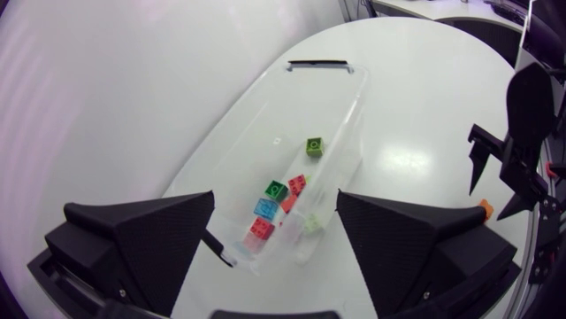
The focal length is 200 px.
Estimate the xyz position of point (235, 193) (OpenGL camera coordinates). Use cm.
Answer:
(-6.6, -8.2, -32.6)

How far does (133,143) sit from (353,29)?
920 mm

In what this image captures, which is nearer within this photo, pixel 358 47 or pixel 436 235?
pixel 436 235

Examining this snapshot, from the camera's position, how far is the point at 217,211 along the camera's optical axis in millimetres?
303

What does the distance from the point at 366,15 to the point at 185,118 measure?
4.973ft

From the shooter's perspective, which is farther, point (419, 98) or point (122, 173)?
point (122, 173)

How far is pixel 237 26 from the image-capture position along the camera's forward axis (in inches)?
24.57

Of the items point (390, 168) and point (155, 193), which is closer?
point (390, 168)

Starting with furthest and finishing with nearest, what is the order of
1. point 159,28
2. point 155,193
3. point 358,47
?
point 358,47 → point 155,193 → point 159,28

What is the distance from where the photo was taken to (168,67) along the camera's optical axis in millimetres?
490

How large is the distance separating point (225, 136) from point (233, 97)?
1.412ft

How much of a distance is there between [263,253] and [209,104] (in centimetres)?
56.6

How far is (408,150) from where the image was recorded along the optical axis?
0.32 meters

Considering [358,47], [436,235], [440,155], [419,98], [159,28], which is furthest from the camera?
[358,47]

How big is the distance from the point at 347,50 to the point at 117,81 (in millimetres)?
724

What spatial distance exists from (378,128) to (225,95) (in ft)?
1.64

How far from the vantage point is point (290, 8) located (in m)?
0.80

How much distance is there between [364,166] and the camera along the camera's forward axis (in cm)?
34.4

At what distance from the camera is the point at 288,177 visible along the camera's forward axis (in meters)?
0.40

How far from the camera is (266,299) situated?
0.26 meters

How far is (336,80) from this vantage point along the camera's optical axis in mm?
286

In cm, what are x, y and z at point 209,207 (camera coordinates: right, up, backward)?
(-3.5, -3.4, -10.1)

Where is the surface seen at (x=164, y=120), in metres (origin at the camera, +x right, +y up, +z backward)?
(-0.321, 0.071, -0.522)
